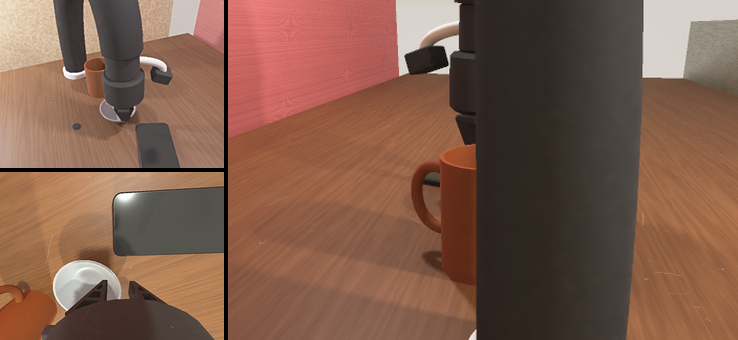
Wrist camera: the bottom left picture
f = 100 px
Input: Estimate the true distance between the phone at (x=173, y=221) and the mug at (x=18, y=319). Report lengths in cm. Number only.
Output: 22.4
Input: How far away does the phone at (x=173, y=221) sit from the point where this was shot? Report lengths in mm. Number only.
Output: 121
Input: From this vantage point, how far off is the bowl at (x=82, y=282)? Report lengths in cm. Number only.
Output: 15.2
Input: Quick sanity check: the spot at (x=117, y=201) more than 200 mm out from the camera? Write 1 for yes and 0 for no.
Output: 0
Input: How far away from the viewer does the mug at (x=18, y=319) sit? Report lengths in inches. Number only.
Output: 4.6
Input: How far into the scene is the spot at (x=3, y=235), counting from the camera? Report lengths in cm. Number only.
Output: 13.3
